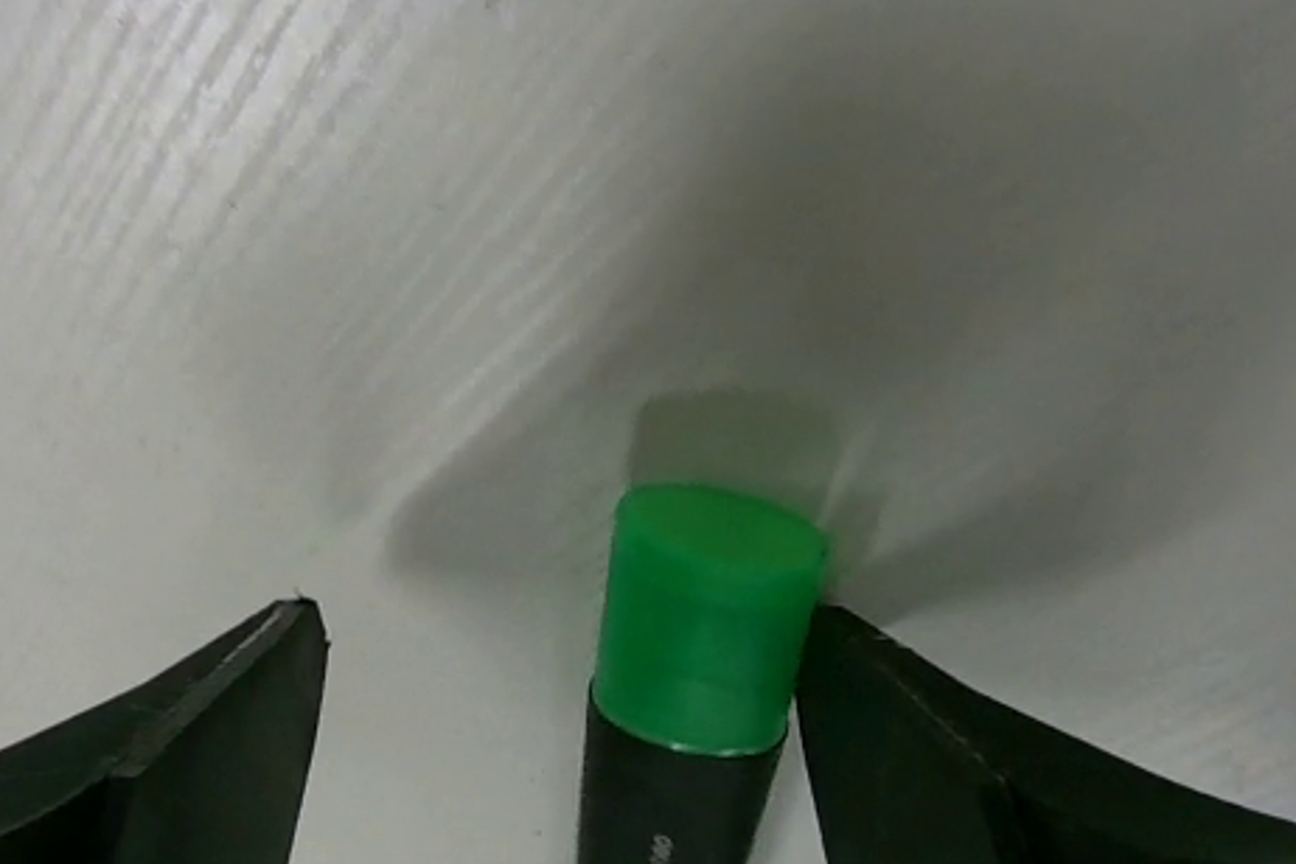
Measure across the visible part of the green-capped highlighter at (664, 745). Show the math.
Physical span ~ 2.4 cm
Opposite edges: (588, 727), (773, 772)
Span in pixels = sqrt((773 - 588)**2 + (772 - 727)**2) = 190 px
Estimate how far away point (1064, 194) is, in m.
0.112
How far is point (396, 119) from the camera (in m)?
0.124
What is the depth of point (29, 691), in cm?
19.9
